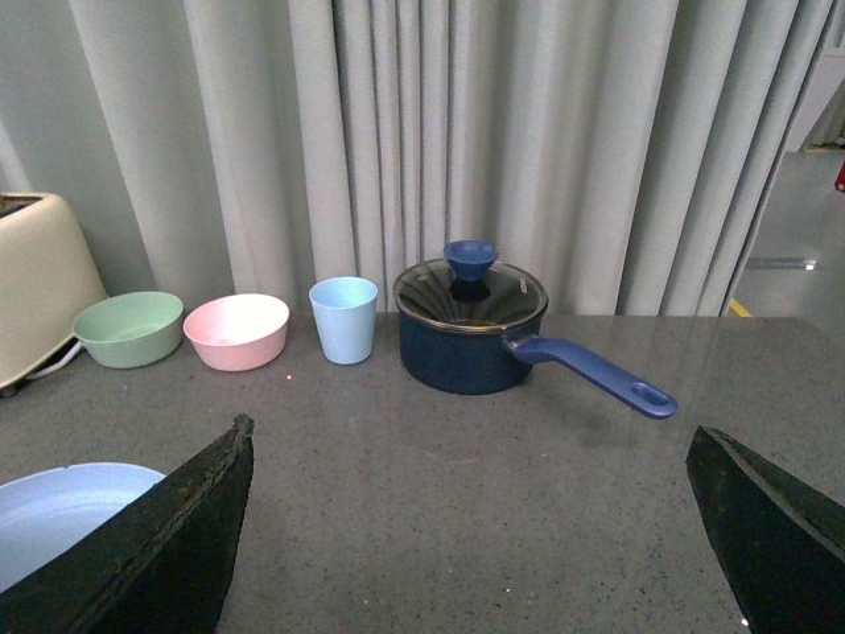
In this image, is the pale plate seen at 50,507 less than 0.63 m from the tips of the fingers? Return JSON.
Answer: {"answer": true}
